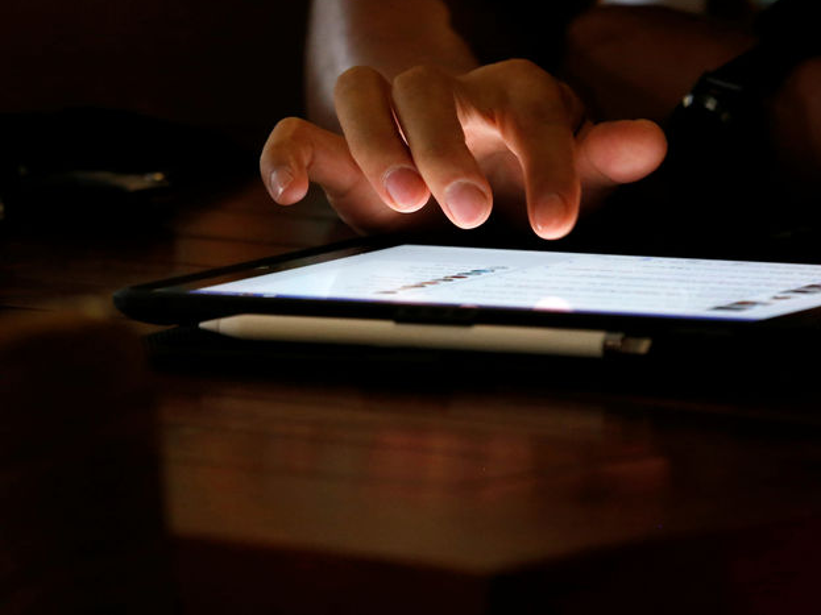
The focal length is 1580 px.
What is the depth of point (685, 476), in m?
0.448
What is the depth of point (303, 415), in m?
0.494
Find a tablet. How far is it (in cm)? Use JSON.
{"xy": [530, 299], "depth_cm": 53.5}
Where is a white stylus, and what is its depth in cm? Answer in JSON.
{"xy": [428, 335], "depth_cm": 51.7}
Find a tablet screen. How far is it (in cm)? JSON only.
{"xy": [577, 282], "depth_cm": 56.9}
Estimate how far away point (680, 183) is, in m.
0.838
